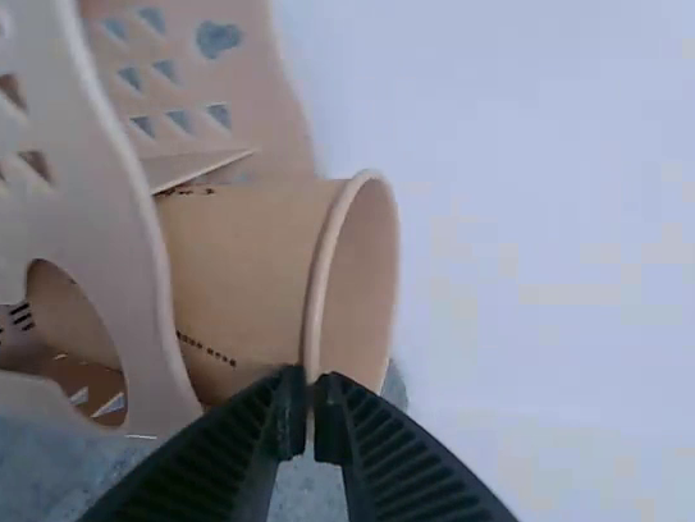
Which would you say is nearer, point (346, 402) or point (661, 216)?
point (346, 402)

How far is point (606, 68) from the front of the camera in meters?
0.36

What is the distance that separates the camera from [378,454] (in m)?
0.10

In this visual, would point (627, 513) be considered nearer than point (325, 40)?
No

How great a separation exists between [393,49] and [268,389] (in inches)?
13.11

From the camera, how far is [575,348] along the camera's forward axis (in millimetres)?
484

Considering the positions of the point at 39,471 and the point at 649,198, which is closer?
the point at 39,471

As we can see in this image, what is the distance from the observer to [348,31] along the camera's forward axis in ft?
1.31

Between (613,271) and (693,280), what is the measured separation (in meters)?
0.05

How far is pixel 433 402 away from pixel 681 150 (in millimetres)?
317

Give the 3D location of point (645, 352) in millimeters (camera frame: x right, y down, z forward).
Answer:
(237, 73, 461)

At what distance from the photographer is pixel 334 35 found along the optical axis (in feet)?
1.33

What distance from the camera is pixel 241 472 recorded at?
0.305 ft

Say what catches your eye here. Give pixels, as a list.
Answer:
- basket wall [53,149]

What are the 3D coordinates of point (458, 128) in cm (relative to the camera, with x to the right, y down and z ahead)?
(8.1, -9.7, 42.3)

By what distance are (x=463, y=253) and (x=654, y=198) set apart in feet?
0.47

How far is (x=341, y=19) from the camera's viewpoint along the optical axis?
1.300 ft

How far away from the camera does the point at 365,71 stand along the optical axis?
1.367 feet
